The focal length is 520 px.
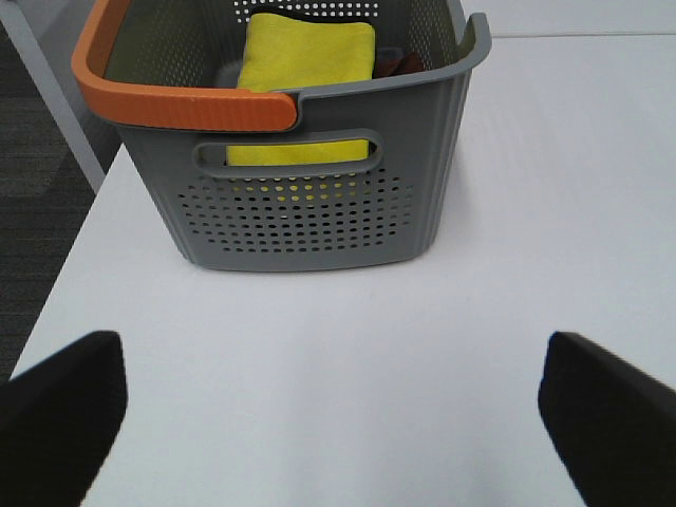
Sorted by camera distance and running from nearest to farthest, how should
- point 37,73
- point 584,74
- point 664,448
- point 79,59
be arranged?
point 664,448 < point 79,59 < point 584,74 < point 37,73

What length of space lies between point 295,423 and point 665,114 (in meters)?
0.461

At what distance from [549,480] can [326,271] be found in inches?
8.37

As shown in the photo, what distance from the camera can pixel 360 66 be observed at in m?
0.505

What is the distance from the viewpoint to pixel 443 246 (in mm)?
438

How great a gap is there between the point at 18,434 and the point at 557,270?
0.399 metres

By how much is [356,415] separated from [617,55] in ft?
1.643

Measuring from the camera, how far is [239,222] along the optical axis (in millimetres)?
380

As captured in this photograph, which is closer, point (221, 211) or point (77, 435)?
point (77, 435)

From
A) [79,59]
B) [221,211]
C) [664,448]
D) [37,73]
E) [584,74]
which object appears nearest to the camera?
[664,448]

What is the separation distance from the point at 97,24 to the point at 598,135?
1.454ft

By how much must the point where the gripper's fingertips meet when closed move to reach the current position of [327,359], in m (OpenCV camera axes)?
(-0.006, 0.063, 0.263)

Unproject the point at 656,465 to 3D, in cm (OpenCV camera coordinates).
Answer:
(5.1, 3.7, 8.3)

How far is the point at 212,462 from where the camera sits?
34.4 cm

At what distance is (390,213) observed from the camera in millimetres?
373

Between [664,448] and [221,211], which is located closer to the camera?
[664,448]

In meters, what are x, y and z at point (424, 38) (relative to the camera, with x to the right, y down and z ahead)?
(0.080, -0.174, 0.474)

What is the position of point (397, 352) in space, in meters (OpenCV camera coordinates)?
(0.045, 0.089, 0.381)

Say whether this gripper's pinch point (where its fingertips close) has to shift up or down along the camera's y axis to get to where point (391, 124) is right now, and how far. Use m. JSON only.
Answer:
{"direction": "up", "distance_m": 0.093}

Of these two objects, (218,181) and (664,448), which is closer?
(664,448)

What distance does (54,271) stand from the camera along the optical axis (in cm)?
142.7

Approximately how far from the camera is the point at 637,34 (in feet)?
2.016

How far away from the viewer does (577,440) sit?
107 mm

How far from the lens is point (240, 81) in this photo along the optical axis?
1.683 feet

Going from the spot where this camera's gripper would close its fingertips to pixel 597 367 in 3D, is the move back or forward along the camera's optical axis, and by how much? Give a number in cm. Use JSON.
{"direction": "back", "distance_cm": 2.1}

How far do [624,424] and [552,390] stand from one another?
0.081 ft

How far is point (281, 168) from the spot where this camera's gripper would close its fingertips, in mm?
228
